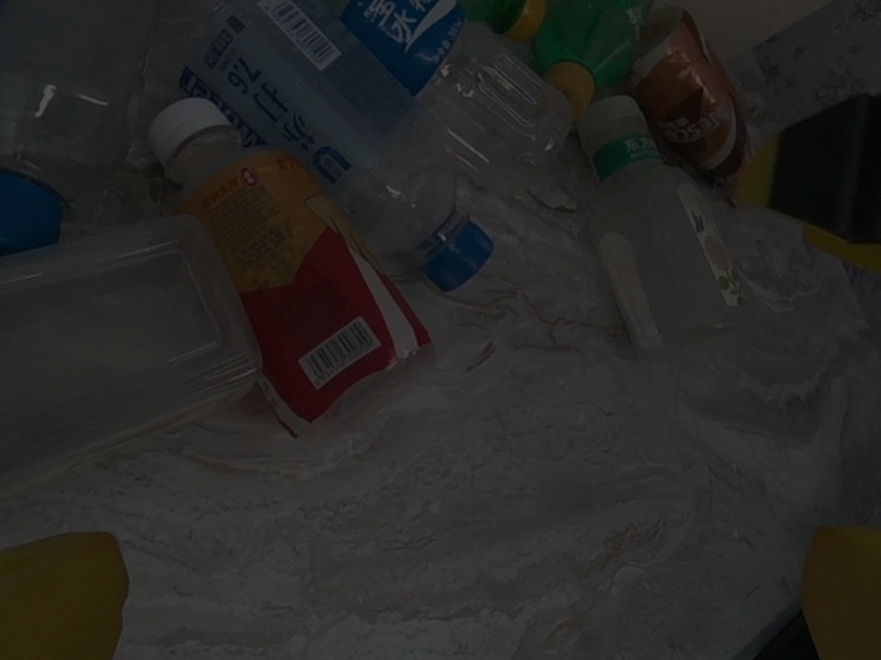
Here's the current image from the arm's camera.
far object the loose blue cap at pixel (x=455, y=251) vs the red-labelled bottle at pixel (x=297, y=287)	the loose blue cap
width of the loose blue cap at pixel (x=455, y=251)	19 mm
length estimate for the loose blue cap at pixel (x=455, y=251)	31 mm
